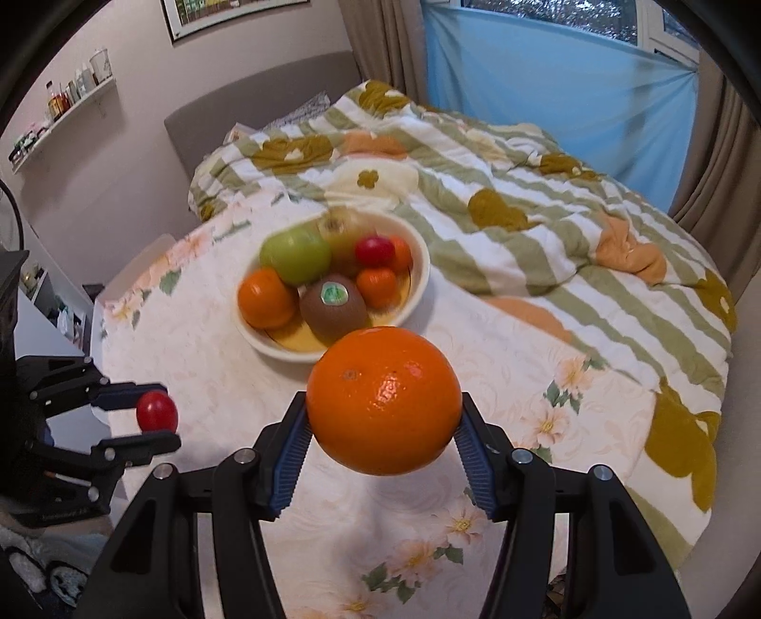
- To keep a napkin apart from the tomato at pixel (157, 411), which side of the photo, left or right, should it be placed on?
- right
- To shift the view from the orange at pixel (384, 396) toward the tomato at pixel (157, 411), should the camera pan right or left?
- left
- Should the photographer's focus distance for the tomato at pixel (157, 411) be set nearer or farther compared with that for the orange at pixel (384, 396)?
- farther
